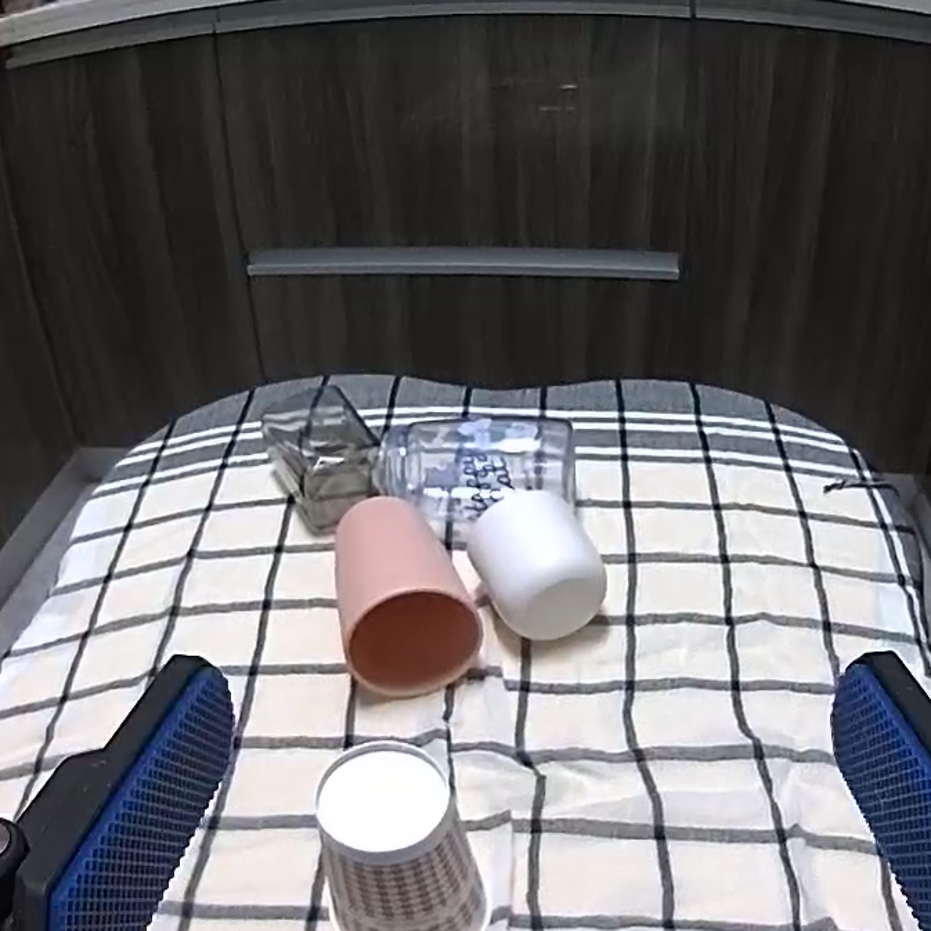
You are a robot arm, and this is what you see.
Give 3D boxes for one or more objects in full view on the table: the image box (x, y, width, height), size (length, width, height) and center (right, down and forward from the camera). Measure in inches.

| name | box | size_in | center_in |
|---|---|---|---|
| white cup | [468, 490, 139, 152] | [2.5, 2.3, 2.4] | [1.5, 2.5, 18.9] |
| pink cup | [335, 497, 148, 200] | [3.7, 2.8, 2.8] | [-1.3, 2.7, 18.6] |

